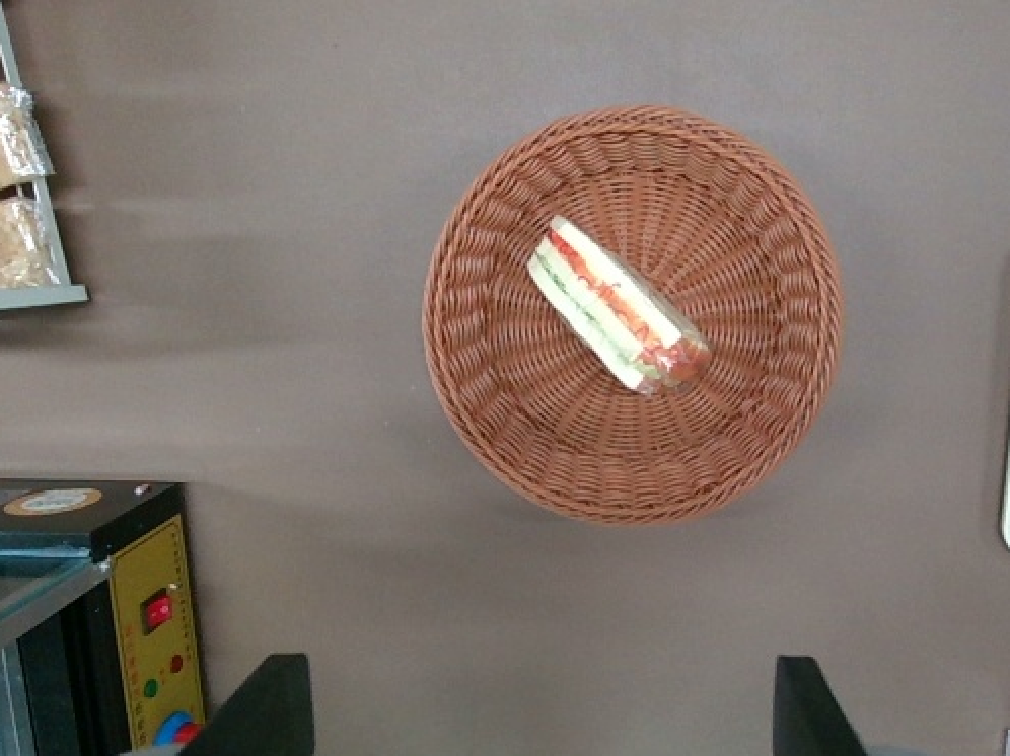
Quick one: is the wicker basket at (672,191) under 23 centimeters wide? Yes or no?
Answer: No
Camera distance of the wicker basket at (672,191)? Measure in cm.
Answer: 57.2 centimeters
